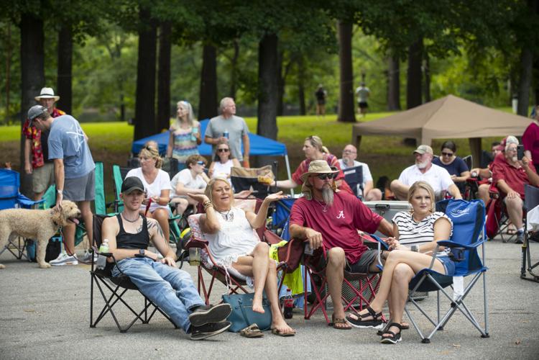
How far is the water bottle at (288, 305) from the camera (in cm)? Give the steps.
Edge pixels: (289, 288), (289, 319)
Physical size: about 23.7 cm
Apparent size = 319 - 288 = 31 px
Focal length: about 1830 px
Depth = focal length * physical size / apparent size = 1830 * 23.7 / 31 = 1399.1 cm
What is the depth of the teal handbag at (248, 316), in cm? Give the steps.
Edge pixels: (222, 301), (268, 301)
Physical size: about 33.2 cm
Apparent size = 268 - 222 = 46 px
Depth = focal length * physical size / apparent size = 1830 * 33.2 / 46 = 1320.8 cm
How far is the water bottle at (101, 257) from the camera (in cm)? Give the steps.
Edge pixels: (105, 238), (100, 269)
Physical size: about 22.6 cm
Apparent size = sqrt((105 - 100)^2 + (269 - 238)^2) = 31 px
Depth = focal length * physical size / apparent size = 1830 * 22.6 / 31 = 1334.1 cm
